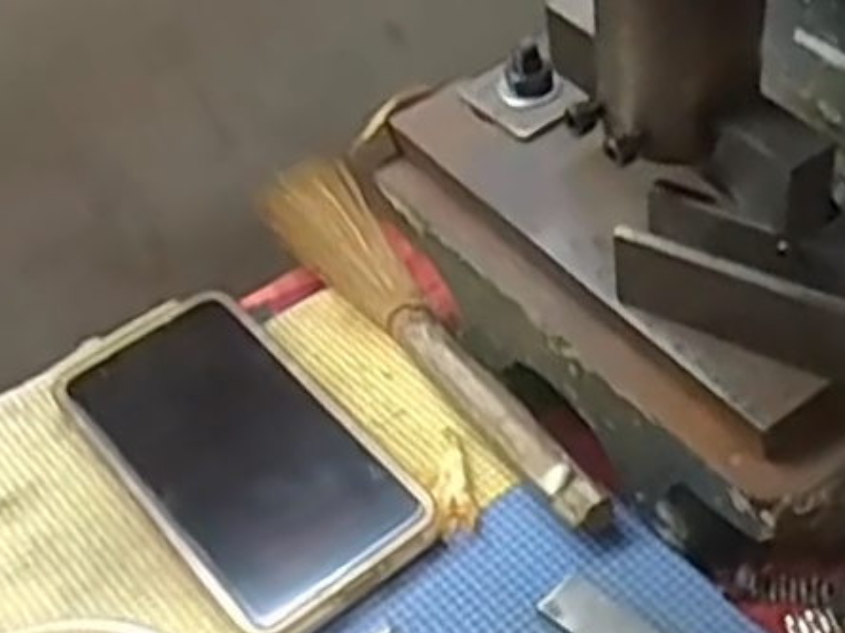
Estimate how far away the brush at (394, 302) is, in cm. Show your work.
Opposite edges: (289, 168), (578, 531)
Real size across the view ≈ 17.7 cm
Size in pixels = √((578 − 289)² + (531 − 168)²) = 464 px
Focal length ≈ 1200 px
Depth = focal length × real size / size in pixels = 1200 × 17.7 / 464 = 45.8 cm
